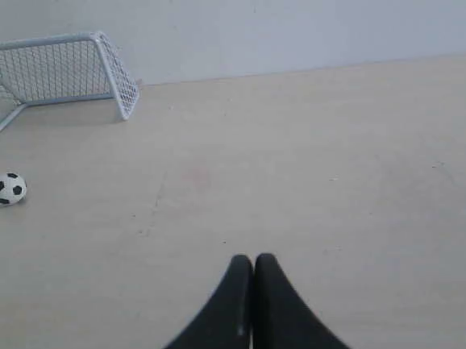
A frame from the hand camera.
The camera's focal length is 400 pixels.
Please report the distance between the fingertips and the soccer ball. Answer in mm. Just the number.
404
